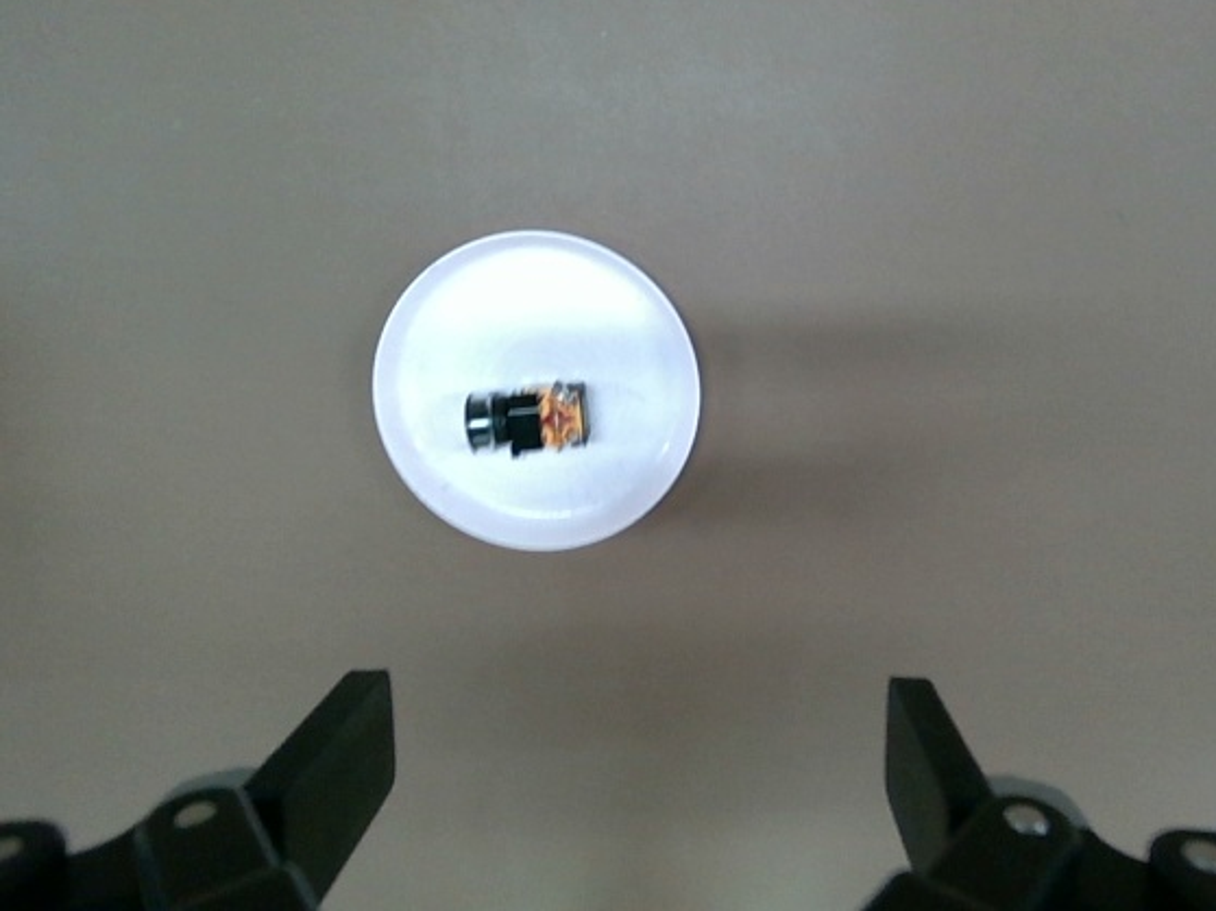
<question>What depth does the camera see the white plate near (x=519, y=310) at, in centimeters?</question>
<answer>About 48.2 centimeters.</answer>
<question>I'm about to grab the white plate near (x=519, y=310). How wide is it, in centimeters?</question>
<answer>The white plate near (x=519, y=310): about 18.4 centimeters.</answer>
